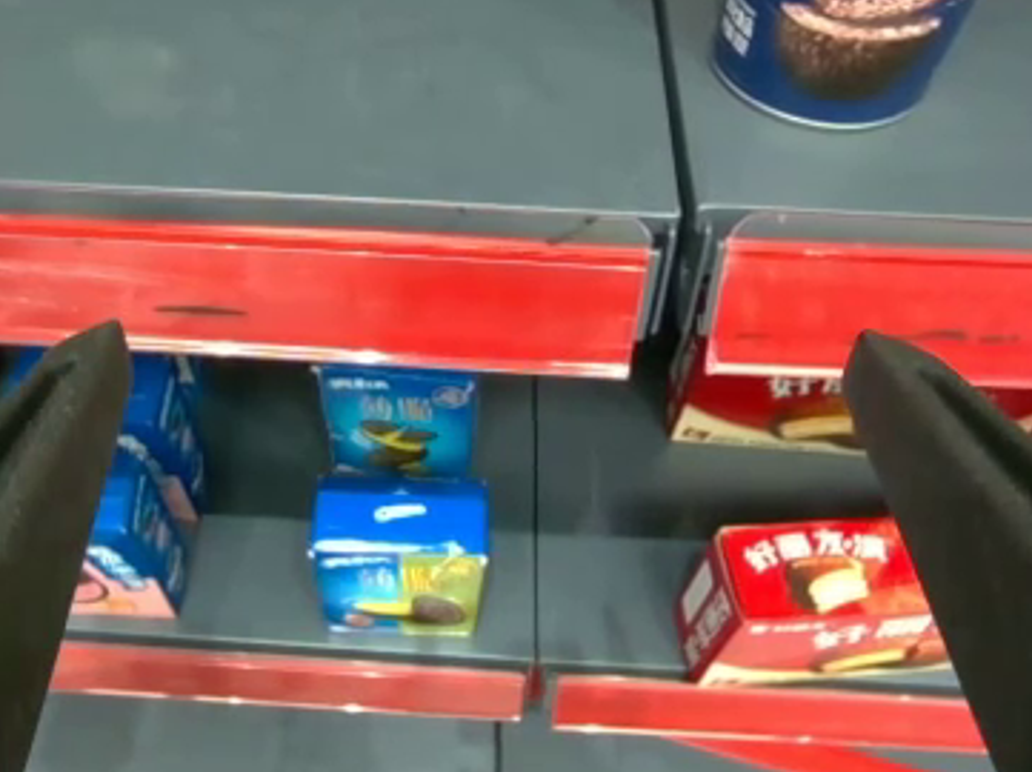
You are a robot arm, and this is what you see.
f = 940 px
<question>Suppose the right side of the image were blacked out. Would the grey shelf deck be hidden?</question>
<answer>No.</answer>
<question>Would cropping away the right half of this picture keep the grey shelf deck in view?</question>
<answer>Yes.</answer>
